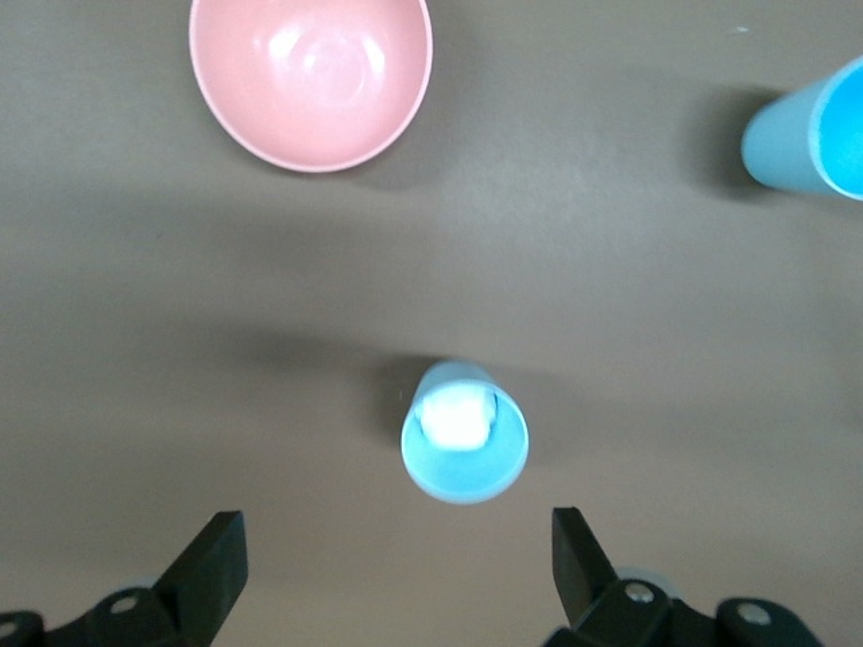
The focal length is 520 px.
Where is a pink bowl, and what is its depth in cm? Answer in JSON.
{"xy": [316, 84], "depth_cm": 32.6}
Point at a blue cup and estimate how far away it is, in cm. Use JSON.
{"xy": [472, 475], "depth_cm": 34.0}
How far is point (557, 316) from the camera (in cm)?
37.8
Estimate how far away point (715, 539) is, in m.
0.424
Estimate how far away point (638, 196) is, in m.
0.360
